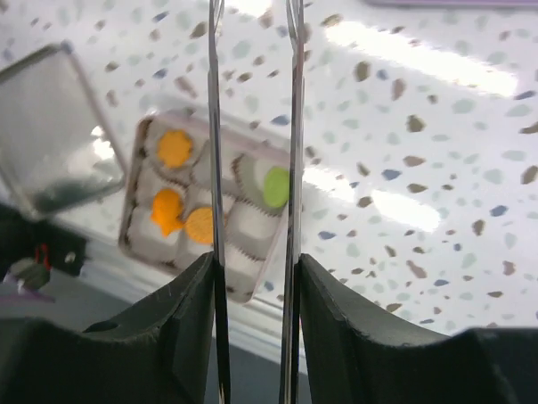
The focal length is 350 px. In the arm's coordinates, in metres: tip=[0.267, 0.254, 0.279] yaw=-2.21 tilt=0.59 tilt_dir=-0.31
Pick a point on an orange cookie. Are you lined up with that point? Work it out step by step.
Orange cookie: pixel (175, 144)
Where the gripper would land: (309, 162)
Offset right in the image ≈ -0.152 m
Offset up in the image ≈ 0.019 m
Image right, in the arm's axes = (cos(yaw), sin(yaw)) = (cos(-2.21), sin(-2.21)) = (-0.597, -0.803)
Image up, in the arm's axes = (-sin(yaw), cos(yaw)) = (0.803, -0.597)
Move = offset right × image right + offset up × image up = -0.152 × (-0.597, -0.803) + 0.019 × (0.803, -0.597) = (0.106, 0.111) m
Goal = tip + move = (0.267, 0.254) + (0.106, 0.111) = (0.373, 0.365) m
Distance to move = √(0.106² + 0.111²) = 0.153 m
Lined up (within 0.02 m)? 0.153 ≥ 0.02, so no
